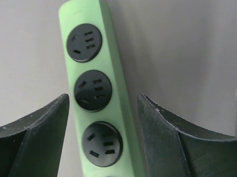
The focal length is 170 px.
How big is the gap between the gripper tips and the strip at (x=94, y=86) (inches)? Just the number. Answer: 0.5
